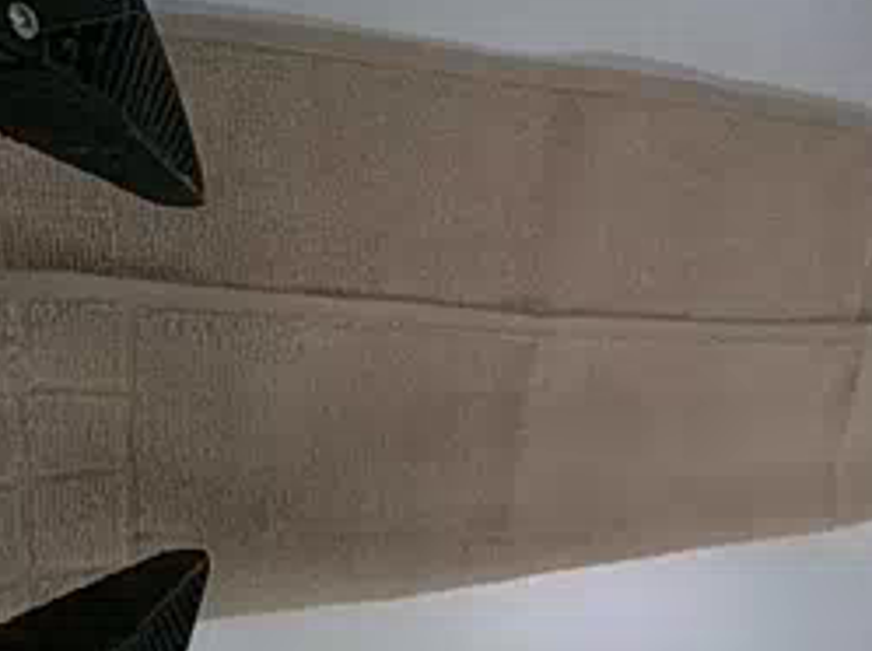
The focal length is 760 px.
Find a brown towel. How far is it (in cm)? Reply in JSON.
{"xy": [565, 316], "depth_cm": 31.3}
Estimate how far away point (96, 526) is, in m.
0.26
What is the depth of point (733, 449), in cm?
37.9
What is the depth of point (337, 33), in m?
0.25
